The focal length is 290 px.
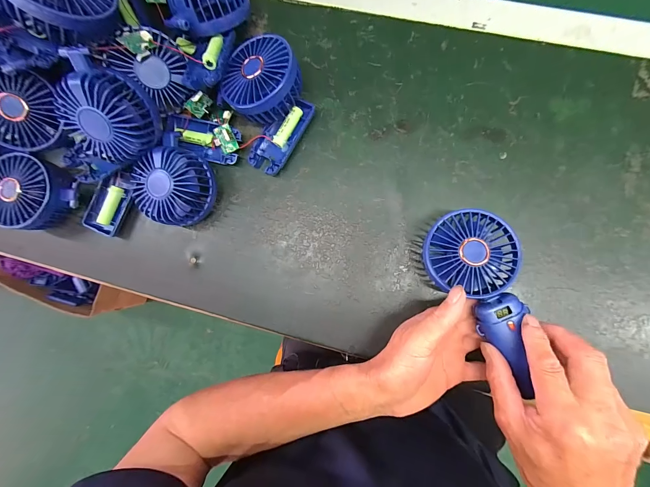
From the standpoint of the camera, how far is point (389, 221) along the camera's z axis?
0.329 meters

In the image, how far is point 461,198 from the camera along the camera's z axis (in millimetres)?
326

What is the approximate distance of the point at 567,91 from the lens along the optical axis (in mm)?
321

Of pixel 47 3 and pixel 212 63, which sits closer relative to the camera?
pixel 47 3

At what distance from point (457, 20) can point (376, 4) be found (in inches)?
3.81

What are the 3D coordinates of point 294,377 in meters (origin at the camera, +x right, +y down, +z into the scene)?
(-0.032, 0.142, 0.305)

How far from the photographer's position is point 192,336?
106.4 centimetres

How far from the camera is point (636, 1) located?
461 mm

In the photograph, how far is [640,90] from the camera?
0.315 m

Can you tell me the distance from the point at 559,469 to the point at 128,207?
0.478 meters

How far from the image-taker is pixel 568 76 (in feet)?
1.052

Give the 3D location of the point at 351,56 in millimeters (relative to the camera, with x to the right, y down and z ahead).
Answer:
(32, -226, 349)

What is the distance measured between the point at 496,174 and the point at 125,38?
1.347 feet

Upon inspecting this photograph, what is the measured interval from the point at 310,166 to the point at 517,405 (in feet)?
1.007

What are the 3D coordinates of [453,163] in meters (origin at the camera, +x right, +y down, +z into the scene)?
(0.146, -0.091, 0.329)

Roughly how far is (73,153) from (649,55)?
2.132 feet

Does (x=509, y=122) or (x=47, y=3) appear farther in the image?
(x=509, y=122)

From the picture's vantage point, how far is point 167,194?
30.9 cm

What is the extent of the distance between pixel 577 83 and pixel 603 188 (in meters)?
0.120

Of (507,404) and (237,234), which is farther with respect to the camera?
(237,234)

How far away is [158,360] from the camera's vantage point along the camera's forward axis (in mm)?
1075
